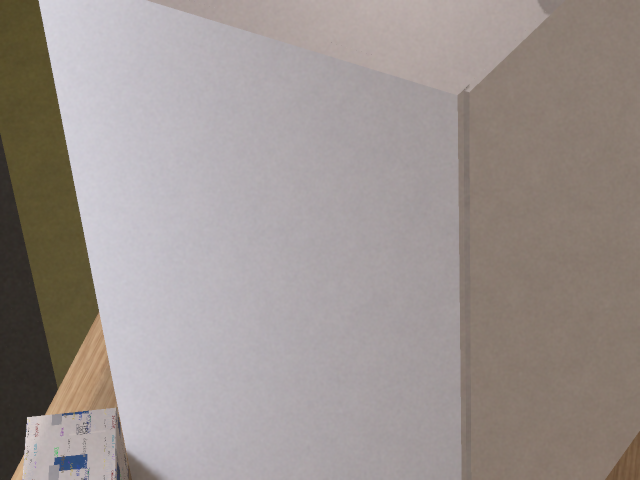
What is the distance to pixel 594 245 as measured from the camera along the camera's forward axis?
1.062 metres

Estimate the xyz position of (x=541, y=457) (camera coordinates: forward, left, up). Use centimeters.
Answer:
(110.7, -15.4, -15.1)

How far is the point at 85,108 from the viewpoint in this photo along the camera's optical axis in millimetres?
1013

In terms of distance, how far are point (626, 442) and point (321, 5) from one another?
20.81 inches

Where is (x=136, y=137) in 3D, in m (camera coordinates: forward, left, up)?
(0.999, 0.115, 0.064)

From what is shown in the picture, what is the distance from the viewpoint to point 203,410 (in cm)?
112.8

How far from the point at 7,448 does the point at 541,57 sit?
1.366 m

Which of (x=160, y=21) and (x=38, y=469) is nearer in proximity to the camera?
(x=160, y=21)

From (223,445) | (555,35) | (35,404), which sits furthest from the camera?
(35,404)

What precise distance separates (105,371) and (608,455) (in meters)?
0.440

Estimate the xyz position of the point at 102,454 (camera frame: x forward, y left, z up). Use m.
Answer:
(1.214, 0.165, -0.163)

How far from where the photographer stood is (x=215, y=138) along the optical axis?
0.955 metres

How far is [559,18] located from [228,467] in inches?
17.10

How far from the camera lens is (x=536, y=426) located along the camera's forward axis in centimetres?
107.8

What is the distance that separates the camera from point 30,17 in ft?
11.470

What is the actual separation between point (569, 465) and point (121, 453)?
349 millimetres

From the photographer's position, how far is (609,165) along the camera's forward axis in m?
1.038

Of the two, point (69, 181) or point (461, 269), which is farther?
point (69, 181)

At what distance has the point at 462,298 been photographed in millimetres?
913

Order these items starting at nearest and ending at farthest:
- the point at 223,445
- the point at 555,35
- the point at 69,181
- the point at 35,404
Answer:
the point at 555,35
the point at 223,445
the point at 35,404
the point at 69,181

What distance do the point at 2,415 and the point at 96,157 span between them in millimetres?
1100

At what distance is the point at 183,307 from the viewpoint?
3.518 feet

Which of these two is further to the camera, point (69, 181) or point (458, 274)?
point (69, 181)
